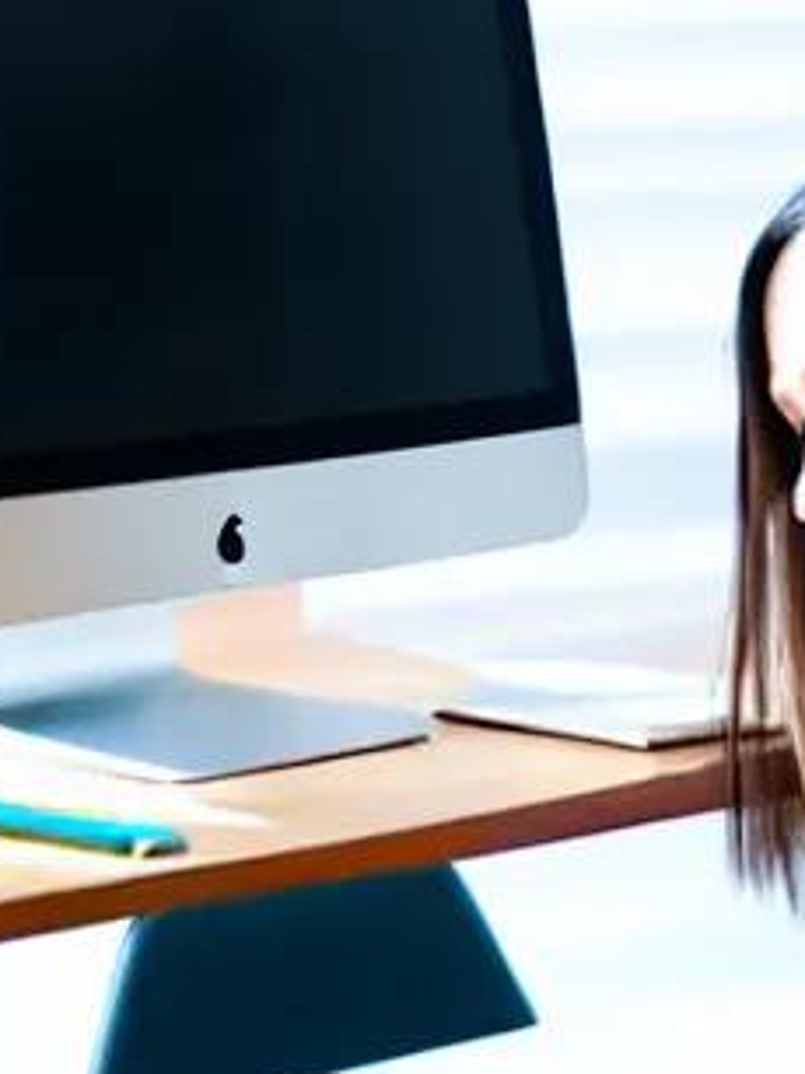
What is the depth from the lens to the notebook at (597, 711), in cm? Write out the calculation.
Edges: (454, 690), (724, 722)
Physical size across the line of sight ≈ 13.8 cm
Size in the image = sqrt((724 - 454)^2 + (722 - 690)^2) = 272 px
Focal length ≈ 5940 px
Distance from the camera = focal length * physical size / size in the image = 5940 * 13.8 / 272 = 301.4 cm
